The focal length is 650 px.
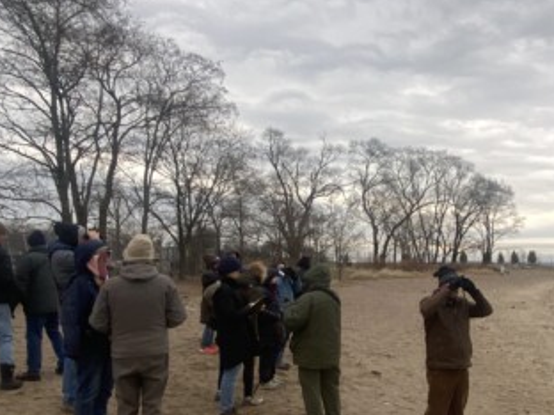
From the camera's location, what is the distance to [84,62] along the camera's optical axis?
23.8 m

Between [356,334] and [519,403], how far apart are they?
6.95m

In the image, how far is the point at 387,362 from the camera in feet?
37.2

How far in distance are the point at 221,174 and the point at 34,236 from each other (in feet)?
122

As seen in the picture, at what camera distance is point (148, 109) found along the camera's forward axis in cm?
2996

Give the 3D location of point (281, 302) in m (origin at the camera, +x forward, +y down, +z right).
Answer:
(9.31, 1.40, 0.11)

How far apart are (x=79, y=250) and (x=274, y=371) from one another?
372cm

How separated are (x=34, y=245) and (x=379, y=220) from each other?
6424 centimetres

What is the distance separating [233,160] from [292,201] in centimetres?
1378

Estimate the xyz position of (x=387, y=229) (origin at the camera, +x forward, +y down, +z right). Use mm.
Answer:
(71578, 2676, 12702)

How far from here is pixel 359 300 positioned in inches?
1074

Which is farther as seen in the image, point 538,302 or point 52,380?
point 538,302

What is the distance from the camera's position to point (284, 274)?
10528 millimetres

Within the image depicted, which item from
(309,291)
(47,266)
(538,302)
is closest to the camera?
(309,291)

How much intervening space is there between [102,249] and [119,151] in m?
25.5

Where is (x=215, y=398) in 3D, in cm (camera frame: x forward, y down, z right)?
(799, 238, -72)

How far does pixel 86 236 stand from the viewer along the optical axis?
684 centimetres

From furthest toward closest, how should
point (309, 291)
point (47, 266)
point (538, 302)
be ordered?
point (538, 302) → point (47, 266) → point (309, 291)

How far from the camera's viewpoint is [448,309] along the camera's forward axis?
5566mm

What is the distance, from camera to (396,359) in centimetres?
1178

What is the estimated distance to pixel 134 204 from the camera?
41.4 meters
